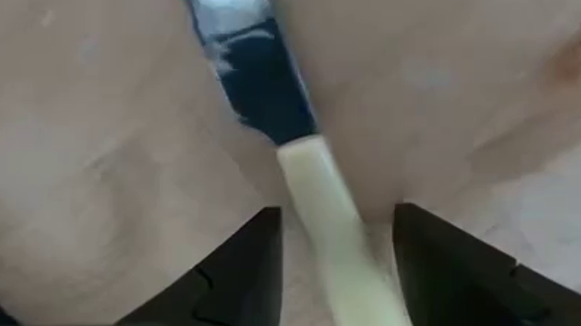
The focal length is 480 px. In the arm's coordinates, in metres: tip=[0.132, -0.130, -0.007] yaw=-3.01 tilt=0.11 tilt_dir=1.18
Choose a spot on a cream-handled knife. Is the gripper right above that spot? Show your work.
Cream-handled knife: at (316, 187)
Going straight down, the gripper lands at: (333, 205)
Gap right in the image ≈ -0.003 m
Gap up in the image ≈ 0.005 m
Image right, in the arm's axes = (cos(yaw), sin(yaw)) = (cos(-3.01), sin(-3.01)) = (-0.991, -0.131)
Image up, in the arm's axes = (-sin(yaw), cos(yaw)) = (0.131, -0.991)
Move = gap right × image right + gap up × image up = -0.003 × (-0.991, -0.131) + 0.005 × (0.131, -0.991) = (0.004, -0.005) m
New position = tip + move = (0.132, -0.130) + (0.004, -0.005) = (0.136, -0.135) m
Distance to move = √(0.004² + (-0.005)²) = 0.006 m
Lined up (within 0.02 m)? 0.006 < 0.02, so yes
